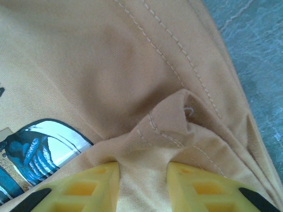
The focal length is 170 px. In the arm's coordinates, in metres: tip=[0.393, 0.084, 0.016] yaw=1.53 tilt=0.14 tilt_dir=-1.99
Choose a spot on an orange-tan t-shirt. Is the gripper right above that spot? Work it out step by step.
Orange-tan t-shirt: at (110, 53)
Going straight down, the gripper lands at: (143, 169)
Offset right in the image: about -0.013 m
Offset up in the image: about 0.061 m
Image right, in the arm's axes = (cos(yaw), sin(yaw)) = (cos(1.53), sin(1.53)) = (0.041, 0.999)
Image up, in the arm's axes = (-sin(yaw), cos(yaw)) = (-0.999, 0.041)
Move = offset right * image right + offset up * image up = -0.013 * (0.041, 0.999) + 0.061 * (-0.999, 0.041) = (-0.061, -0.010) m
New position = tip + move = (0.393, 0.084) + (-0.061, -0.010) = (0.332, 0.074) m
Distance to move = sqrt((-0.061)^2 + (-0.010)^2) = 0.062 m
Lined up (within 0.02 m)? 0.062 >= 0.02, so no
